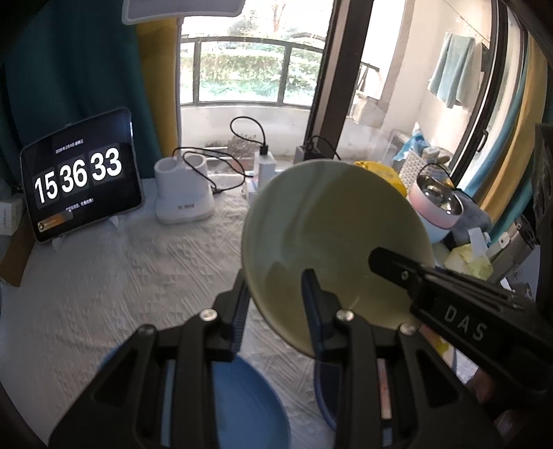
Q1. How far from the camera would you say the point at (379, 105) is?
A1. About 175.4 cm.

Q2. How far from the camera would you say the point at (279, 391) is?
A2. About 17.2 cm.

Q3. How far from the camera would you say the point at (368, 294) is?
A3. About 13.9 cm.

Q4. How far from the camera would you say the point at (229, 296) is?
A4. About 9.0 cm.

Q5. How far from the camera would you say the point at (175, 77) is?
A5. About 25.7 cm.

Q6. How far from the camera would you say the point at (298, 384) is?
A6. About 17.9 cm.

